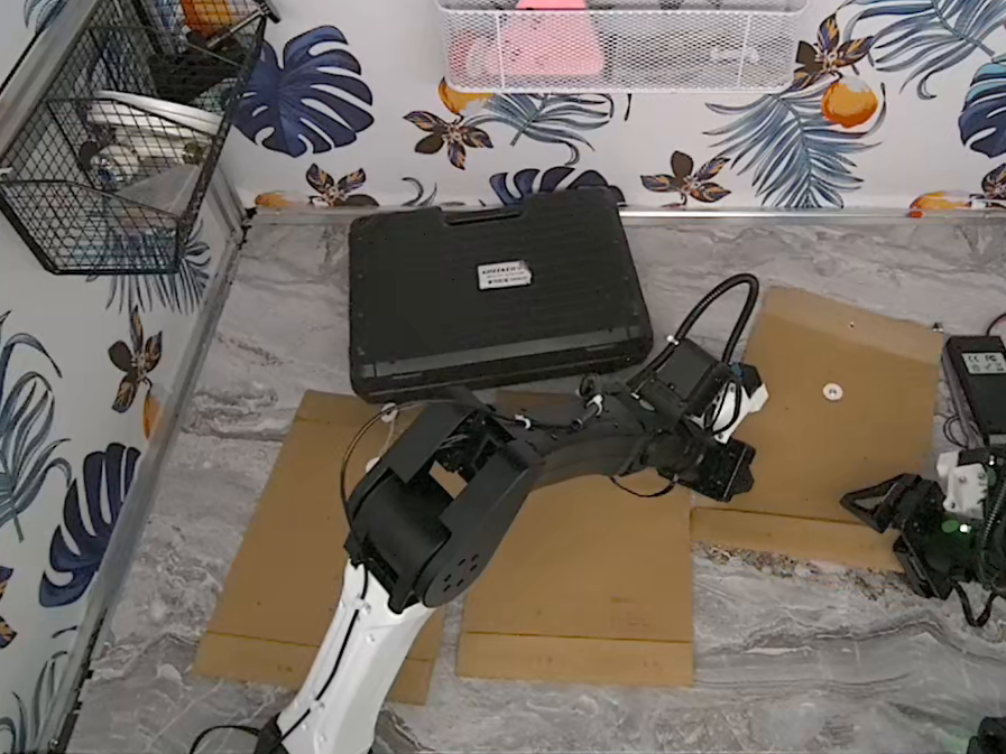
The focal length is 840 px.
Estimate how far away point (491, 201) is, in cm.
128.1
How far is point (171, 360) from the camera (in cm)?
112.2
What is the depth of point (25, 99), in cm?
78.5
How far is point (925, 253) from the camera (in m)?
1.205
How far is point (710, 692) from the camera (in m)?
0.831
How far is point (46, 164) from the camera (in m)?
0.790
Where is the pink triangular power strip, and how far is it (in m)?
(550, 33), 0.930 m
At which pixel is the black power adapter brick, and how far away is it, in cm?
(998, 400), 102.0 cm
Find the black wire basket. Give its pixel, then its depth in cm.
(93, 150), 85.5 cm
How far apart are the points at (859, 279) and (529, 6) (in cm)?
58.6
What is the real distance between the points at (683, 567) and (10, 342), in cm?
70.9
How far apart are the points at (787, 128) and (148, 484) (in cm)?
94.6
